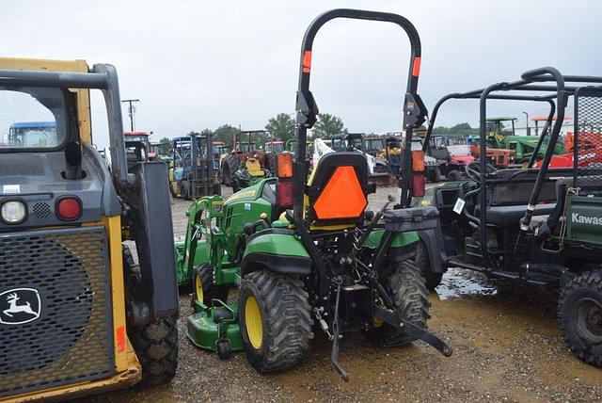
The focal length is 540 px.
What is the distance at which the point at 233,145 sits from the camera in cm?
2312

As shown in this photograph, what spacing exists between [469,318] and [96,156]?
384 cm

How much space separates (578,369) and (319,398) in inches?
78.8

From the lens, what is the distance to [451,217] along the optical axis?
641 cm

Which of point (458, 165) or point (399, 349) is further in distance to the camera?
point (458, 165)

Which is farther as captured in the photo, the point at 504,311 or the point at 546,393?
the point at 504,311

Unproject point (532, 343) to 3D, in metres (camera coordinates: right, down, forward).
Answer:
(1.99, 1.21, 4.62)

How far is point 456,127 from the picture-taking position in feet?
226

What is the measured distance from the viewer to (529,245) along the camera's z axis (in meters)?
5.09

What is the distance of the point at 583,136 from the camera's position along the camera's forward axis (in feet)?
15.1

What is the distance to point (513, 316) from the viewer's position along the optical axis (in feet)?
17.6

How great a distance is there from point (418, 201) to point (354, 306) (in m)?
2.92

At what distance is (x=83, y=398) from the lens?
353 centimetres

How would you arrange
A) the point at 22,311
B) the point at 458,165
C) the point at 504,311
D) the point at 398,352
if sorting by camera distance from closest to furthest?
the point at 22,311 → the point at 398,352 → the point at 504,311 → the point at 458,165

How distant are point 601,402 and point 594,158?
6.83 feet

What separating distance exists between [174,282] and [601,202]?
10.4ft

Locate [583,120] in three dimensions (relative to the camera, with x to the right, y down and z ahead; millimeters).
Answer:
(2391, -688, 4566)

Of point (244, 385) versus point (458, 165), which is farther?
point (458, 165)

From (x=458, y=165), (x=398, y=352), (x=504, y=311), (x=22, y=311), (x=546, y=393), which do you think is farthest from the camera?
(x=458, y=165)

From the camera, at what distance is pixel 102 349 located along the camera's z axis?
2.96 m

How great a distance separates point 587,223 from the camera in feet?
13.7

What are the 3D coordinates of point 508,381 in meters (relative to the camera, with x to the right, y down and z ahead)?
(1.49, 1.30, 3.89)

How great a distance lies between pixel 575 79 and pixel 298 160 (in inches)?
120
